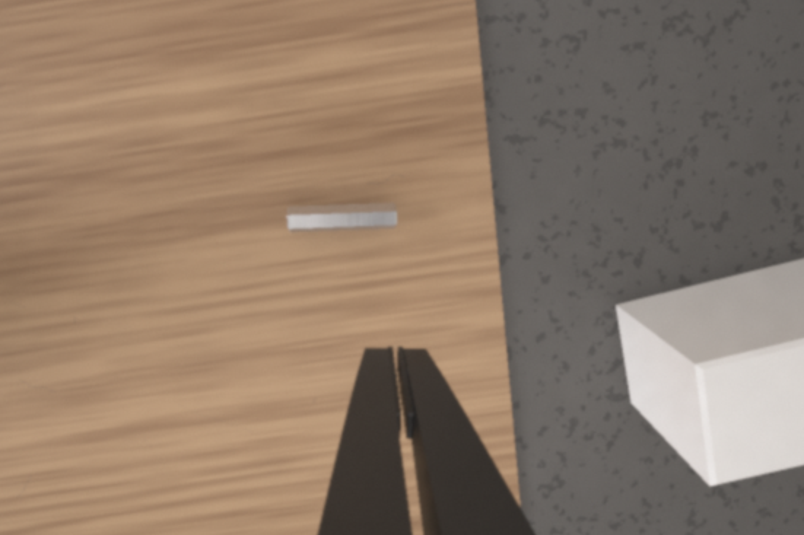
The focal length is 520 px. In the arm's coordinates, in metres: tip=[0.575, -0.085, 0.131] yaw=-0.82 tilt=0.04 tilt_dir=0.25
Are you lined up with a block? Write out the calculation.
Block: pixel (791, 366)
Going straight down, the gripper lands at: (381, 285)
Gap right in the picture ≈ 0.108 m
Gap up in the picture ≈ -0.005 m
Picture right, in the arm's axes = (cos(yaw), sin(yaw)) = (cos(-0.82), sin(-0.82)) = (0.682, -0.731)
Picture up, in the arm's axes = (-sin(yaw), cos(yaw)) = (0.731, 0.682)
Move = gap right · picture right + gap up · picture up = 0.108 · (0.682, -0.731) + (-0.005) · (0.731, 0.682) = (0.070, -0.082) m
New position = tip + move = (0.575, -0.085) + (0.070, -0.082) = (0.645, -0.167) m
Distance to move = √(0.070² + (-0.082)²) = 0.108 m
Lined up (within 0.02 m)? 0.108 ≥ 0.02, so no
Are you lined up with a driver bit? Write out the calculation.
Driver bit: pixel (342, 217)
Going straight down, the gripper lands at: (381, 285)
Gap right in the picture ≈ -0.014 m
Gap up in the picture ≈ 0.026 m
Picture right, in the arm's axes = (cos(yaw), sin(yaw)) = (cos(-0.82), sin(-0.82)) = (0.682, -0.731)
Picture up, in the arm's axes = (-sin(yaw), cos(yaw)) = (0.731, 0.682)
Move = gap right · picture right + gap up · picture up = -0.014 · (0.682, -0.731) + 0.026 · (0.731, 0.682) = (0.009, 0.028) m
New position = tip + move = (0.575, -0.085) + (0.009, 0.028) = (0.584, -0.057) m
Distance to move = √(0.009² + 0.028²) = 0.029 m
Lined up (within 0.02 m)? 0.029 ≥ 0.02, so no
